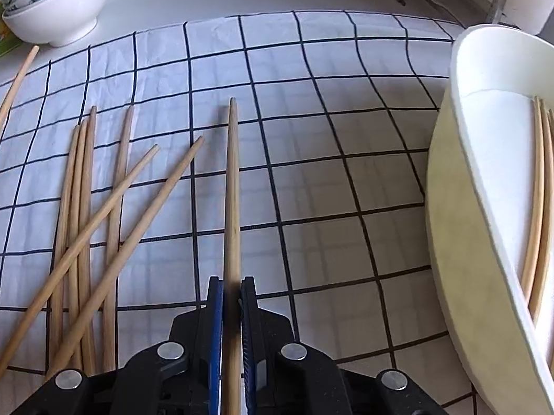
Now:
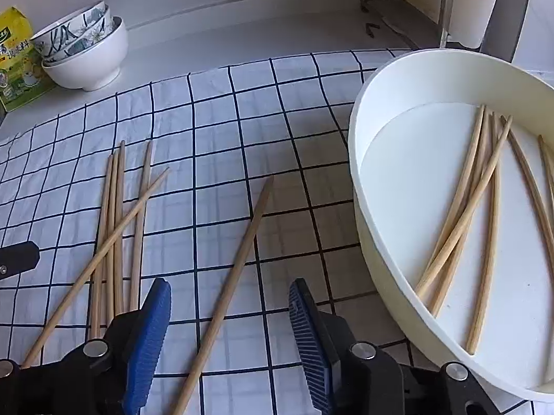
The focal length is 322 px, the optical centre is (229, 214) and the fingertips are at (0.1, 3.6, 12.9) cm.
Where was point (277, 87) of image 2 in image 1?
[301, 45]
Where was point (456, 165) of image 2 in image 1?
[528, 170]
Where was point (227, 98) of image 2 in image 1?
[236, 54]
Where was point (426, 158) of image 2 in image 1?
[498, 158]
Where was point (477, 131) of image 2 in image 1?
[539, 130]
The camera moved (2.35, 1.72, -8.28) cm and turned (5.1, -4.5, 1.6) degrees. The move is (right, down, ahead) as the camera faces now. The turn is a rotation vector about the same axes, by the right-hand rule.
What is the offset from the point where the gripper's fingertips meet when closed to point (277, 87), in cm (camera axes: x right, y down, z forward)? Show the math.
Match in image 1: (301, 45)
Lens distortion: too large to triangulate
Estimated depth ≈ 32.2 cm
Right of the camera ≈ 5.1 cm
Down from the camera ≈ -13.7 cm
Offset = (right, down, depth) - fingertips = (5.1, -13.7, 32.2) - (0.1, 3.6, 12.9) = (5.0, -17.3, 19.3) cm
Between the fingers? no
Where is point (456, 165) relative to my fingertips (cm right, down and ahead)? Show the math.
Match in image 1: (528, 170)
Lens distortion: too large to triangulate
Estimated depth ≈ 21.1 cm
Right of the camera ≈ 18.5 cm
Down from the camera ≈ -4.0 cm
Offset = (right, down, depth) - fingertips = (18.5, -4.0, 21.1) - (0.1, 3.6, 12.9) = (18.4, -7.6, 8.2) cm
Between the fingers? no
